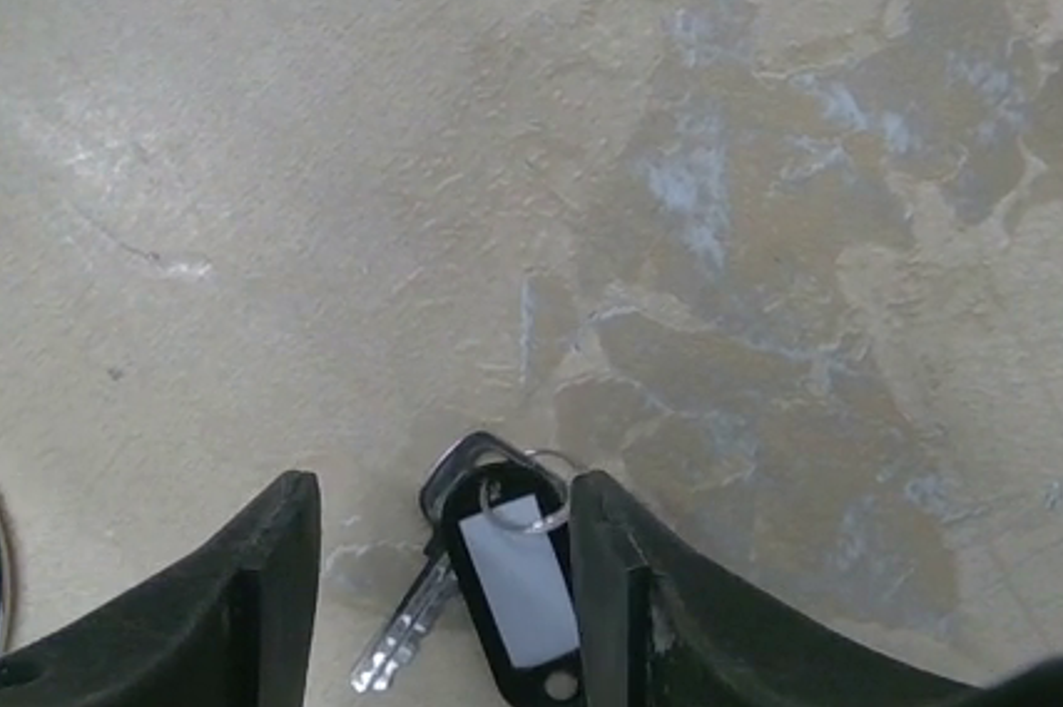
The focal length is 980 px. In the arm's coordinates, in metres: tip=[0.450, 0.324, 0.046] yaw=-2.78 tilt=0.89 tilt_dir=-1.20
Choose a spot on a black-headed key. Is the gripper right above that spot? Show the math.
Black-headed key: pixel (499, 586)
Where the gripper would land: (447, 473)
Error right in the image ≈ 0.009 m
Error up in the image ≈ -0.021 m
Image right, in the arm's axes = (cos(yaw), sin(yaw)) = (cos(-2.78), sin(-2.78)) = (-0.935, -0.354)
Image up, in the arm's axes = (-sin(yaw), cos(yaw)) = (0.354, -0.935)
Move = error right * image right + error up * image up = 0.009 * (-0.935, -0.354) + (-0.021) * (0.354, -0.935) = (-0.016, 0.016) m
Target = tip + move = (0.450, 0.324) + (-0.016, 0.016) = (0.434, 0.340) m
Distance to move = sqrt((-0.016)^2 + 0.016^2) = 0.023 m
Lined up (within 0.02 m)? 0.023 >= 0.02, so no
